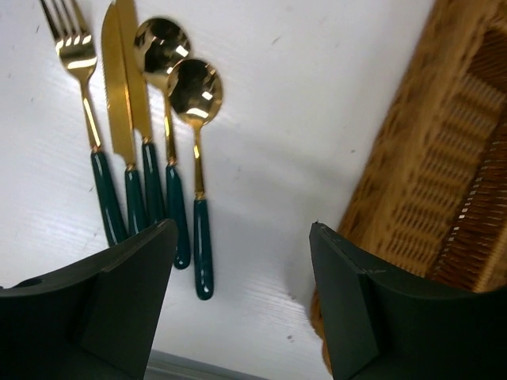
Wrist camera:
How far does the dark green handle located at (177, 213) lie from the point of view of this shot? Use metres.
0.239 metres
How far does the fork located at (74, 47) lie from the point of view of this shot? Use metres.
0.214 metres
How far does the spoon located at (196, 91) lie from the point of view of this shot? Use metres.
0.232 metres
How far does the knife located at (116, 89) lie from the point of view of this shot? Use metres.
0.223 metres
